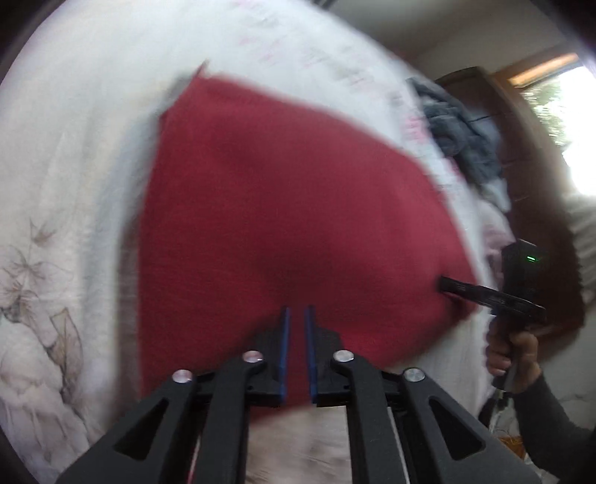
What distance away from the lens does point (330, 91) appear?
331 millimetres

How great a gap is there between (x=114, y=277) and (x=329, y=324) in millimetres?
136

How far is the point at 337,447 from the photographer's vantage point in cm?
13.3

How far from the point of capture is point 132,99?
0.124m

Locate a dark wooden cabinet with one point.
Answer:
[495, 112]

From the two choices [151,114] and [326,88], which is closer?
[151,114]

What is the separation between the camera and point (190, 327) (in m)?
0.100

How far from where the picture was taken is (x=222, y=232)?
124 mm

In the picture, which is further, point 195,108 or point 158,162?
point 195,108

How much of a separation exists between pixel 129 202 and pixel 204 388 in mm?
113

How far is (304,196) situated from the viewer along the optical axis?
0.168 m

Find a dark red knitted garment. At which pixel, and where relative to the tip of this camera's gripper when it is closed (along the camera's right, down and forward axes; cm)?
(291, 209), offset (-0.4, -6.6, 2.5)

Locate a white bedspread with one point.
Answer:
[75, 156]

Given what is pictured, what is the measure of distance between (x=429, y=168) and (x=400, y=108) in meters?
0.230

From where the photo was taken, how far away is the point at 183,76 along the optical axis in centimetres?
16.6

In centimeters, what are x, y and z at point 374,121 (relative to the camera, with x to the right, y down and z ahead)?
(15.5, -26.5, 38.2)

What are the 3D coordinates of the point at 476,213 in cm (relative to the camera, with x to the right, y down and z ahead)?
(68.3, -15.4, 65.9)

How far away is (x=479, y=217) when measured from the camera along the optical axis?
65.3cm

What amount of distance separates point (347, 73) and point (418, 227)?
43.4 cm

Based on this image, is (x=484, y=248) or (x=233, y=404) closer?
(x=233, y=404)
